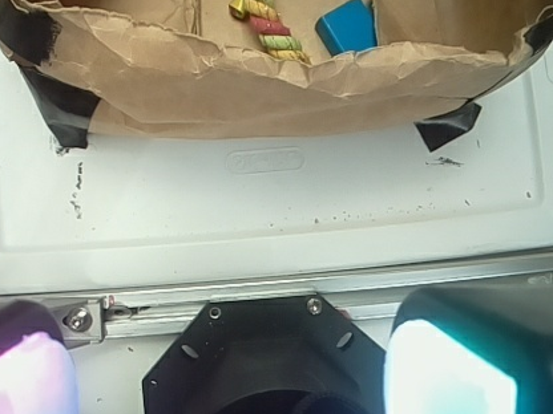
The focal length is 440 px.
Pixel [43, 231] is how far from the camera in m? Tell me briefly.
0.259 metres or so.
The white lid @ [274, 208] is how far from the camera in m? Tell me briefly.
0.273 metres or so.
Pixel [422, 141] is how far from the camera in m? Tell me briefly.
0.282 metres or so.
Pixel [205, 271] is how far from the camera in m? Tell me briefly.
0.270 metres or so.
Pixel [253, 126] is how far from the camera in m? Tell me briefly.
0.199 metres or so.
